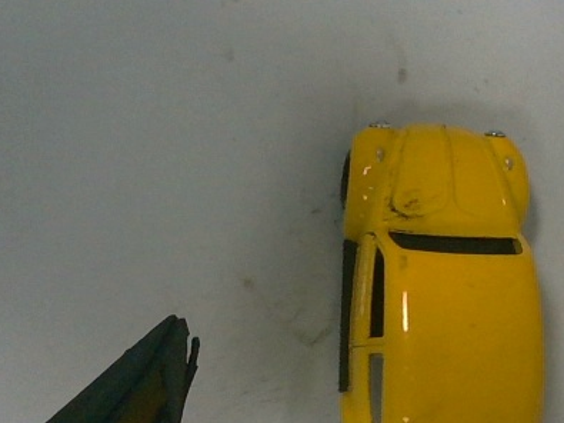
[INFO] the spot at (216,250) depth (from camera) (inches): 6.0
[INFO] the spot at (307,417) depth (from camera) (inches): 5.6
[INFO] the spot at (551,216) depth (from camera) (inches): 6.2
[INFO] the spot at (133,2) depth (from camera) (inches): 6.8
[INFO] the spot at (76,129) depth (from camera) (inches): 6.4
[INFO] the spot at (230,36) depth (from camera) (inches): 6.7
